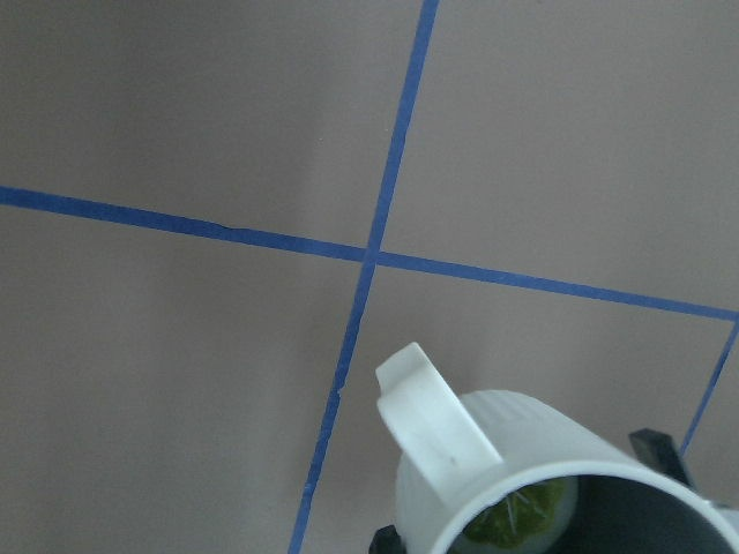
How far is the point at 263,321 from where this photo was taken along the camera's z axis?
35.3 cm

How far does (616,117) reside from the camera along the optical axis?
39.3 centimetres

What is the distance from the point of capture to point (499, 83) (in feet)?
1.165

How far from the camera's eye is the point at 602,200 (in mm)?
413

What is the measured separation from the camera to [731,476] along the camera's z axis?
592 mm

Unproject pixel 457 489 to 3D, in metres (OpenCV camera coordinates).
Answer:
(0.023, 0.055, 0.140)

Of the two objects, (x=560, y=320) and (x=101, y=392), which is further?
(x=560, y=320)

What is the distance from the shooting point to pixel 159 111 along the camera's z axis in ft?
0.967

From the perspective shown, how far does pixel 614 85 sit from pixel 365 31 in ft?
0.627

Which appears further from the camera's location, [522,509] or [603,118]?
[603,118]

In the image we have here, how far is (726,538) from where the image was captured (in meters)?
0.166

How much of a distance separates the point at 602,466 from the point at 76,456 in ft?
1.034

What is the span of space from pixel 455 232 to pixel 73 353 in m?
0.257

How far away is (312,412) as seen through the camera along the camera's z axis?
1.270 feet

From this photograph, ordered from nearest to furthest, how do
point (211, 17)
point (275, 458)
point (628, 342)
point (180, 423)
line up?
point (211, 17) < point (180, 423) < point (275, 458) < point (628, 342)

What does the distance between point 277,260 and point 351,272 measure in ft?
0.168

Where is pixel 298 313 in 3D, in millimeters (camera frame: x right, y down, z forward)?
(-48, 22, 359)

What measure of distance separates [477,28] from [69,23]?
232 mm

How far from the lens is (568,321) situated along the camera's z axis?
441 mm

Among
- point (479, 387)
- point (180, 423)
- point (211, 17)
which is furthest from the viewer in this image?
point (479, 387)

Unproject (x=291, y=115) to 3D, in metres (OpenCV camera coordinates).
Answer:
(-0.047, -0.097, 0.318)

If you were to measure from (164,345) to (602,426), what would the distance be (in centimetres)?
39.0

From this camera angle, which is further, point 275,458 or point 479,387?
point 479,387
